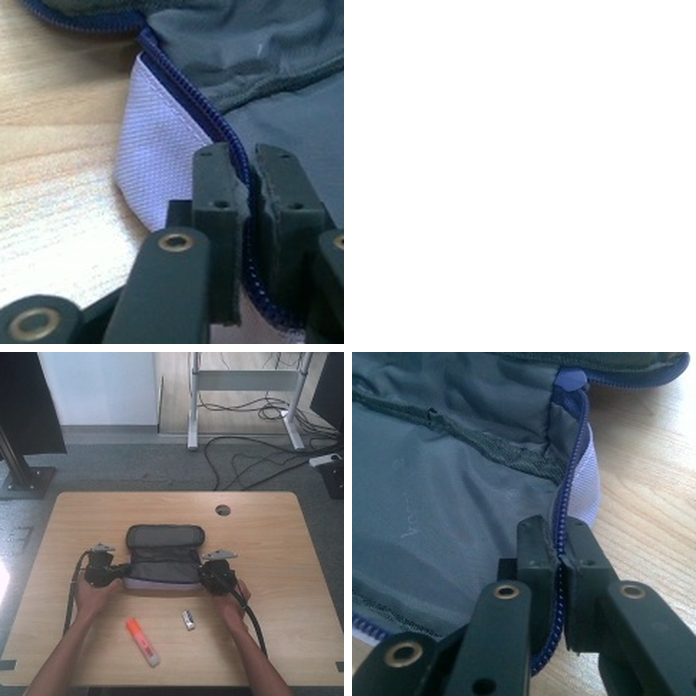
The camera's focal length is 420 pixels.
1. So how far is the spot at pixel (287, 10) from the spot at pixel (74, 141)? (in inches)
3.8 inches
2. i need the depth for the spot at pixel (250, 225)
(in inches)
3.4 inches
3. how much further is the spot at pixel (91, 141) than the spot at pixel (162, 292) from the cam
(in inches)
3.2 inches
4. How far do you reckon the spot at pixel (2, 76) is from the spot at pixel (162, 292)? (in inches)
4.4 inches
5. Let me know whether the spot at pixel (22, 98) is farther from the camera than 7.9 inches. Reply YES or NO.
NO
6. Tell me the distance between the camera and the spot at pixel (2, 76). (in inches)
5.7 inches
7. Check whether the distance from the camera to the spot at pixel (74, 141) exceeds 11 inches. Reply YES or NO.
NO
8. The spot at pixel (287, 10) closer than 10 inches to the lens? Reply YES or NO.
YES
